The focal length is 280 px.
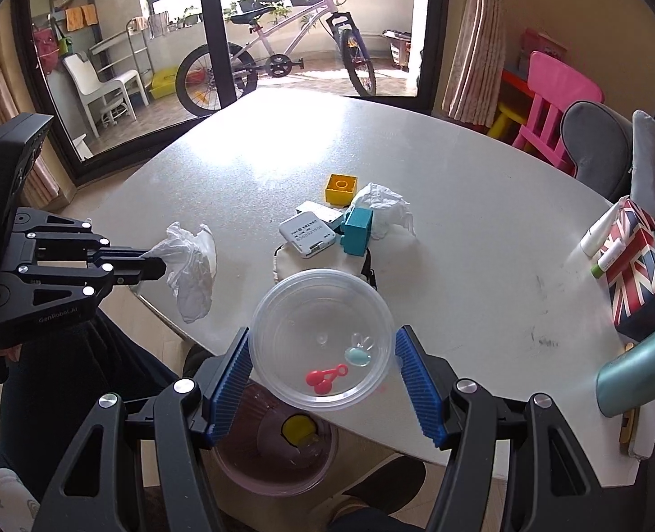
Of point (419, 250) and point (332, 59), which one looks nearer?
point (419, 250)

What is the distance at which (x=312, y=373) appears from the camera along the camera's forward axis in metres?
0.12

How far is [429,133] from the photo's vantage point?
42.5 cm

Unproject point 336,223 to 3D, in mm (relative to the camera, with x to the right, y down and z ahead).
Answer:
(9, -41, 269)

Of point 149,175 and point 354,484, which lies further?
point 354,484

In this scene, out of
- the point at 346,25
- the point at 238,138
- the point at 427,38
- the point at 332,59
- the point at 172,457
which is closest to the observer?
the point at 172,457

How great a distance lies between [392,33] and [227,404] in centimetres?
277.3

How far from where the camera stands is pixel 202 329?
22.8cm

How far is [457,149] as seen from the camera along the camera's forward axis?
0.40 metres

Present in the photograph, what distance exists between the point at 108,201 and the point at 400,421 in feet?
1.66

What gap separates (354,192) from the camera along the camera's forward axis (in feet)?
0.98

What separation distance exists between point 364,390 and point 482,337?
167 millimetres

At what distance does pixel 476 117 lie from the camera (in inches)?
43.83

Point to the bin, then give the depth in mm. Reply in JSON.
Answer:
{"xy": [274, 463], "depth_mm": 482}

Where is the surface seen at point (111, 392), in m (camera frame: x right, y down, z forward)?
(-0.270, 0.159, 0.242)

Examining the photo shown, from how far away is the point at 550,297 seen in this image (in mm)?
234

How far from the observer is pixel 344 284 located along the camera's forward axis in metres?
0.12

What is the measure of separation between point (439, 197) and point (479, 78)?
115.6cm

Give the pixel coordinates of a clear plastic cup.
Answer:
(322, 339)
